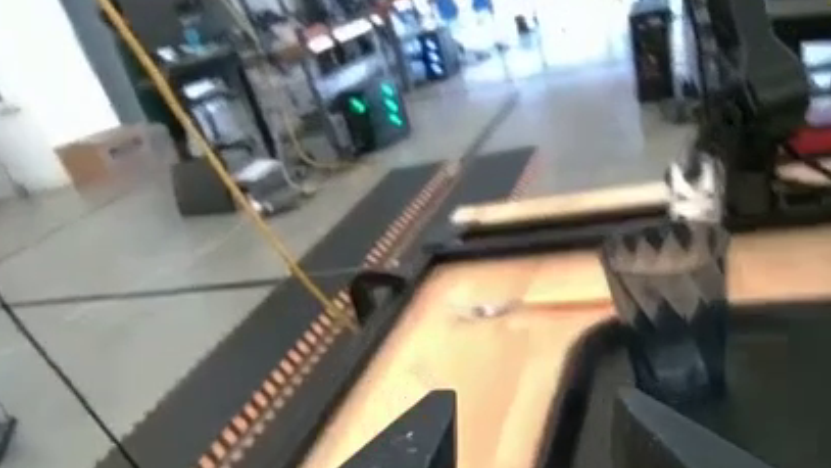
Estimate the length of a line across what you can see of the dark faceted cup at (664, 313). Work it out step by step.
Physical size ≈ 7.4 cm
Opposite edges: (618, 313), (725, 315)
Apparent size = √((725 − 618)² + (315 − 313)²) = 107 px
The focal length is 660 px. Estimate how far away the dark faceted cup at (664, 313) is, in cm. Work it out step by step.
Distance from the camera = focal length × physical size ÷ apparent size = 660 × 7.4 ÷ 107 = 45.6 cm
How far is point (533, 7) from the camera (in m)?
5.718
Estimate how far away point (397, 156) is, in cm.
479.7
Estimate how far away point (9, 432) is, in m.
2.589
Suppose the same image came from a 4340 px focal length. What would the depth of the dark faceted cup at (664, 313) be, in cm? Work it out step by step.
Distance from the camera = focal length × physical size ÷ apparent size = 4340 × 7.4 ÷ 107 = 300.1 cm
